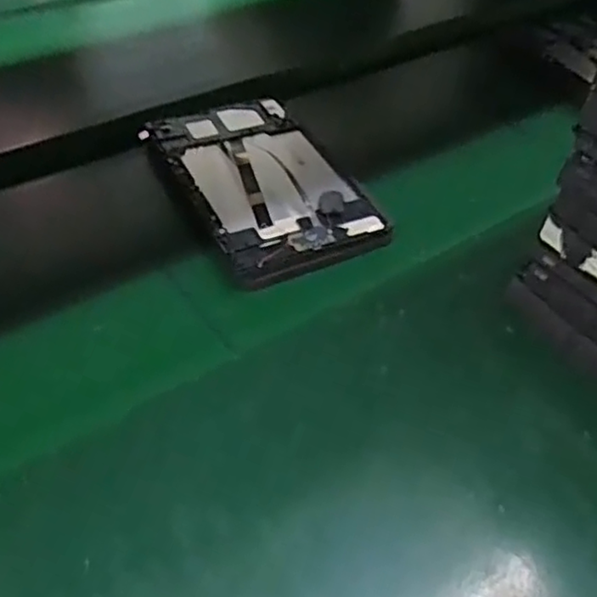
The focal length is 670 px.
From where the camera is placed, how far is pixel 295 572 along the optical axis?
40.5 cm

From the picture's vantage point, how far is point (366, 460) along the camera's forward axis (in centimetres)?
46.5

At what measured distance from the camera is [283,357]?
20.71 inches

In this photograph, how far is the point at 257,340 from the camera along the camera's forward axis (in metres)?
0.537

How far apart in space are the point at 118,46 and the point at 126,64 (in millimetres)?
28

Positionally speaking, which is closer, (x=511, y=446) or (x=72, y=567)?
(x=72, y=567)

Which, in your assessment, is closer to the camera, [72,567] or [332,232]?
[72,567]

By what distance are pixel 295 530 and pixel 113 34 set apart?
32.70 inches

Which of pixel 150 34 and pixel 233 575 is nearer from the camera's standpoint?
pixel 233 575

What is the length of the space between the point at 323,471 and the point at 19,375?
0.773 feet

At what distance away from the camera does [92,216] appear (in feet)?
2.214

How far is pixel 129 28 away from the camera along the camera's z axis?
1003 mm

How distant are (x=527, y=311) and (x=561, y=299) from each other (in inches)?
1.09

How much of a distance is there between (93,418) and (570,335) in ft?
1.196

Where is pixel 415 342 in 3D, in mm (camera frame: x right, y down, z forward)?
(93, 35, 533)

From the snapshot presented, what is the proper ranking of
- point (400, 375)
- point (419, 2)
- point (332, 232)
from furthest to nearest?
point (419, 2), point (332, 232), point (400, 375)

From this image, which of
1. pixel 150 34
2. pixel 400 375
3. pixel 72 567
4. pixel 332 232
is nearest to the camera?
pixel 72 567

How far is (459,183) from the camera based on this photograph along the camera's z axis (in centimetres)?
69.4

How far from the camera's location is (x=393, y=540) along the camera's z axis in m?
0.427

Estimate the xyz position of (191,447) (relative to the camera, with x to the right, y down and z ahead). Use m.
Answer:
(-0.074, 0.103, 0.465)

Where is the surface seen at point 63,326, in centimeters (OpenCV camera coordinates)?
(-18.6, 2.2, 52.8)

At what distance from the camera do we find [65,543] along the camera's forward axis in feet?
1.351

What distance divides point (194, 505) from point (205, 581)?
51 millimetres
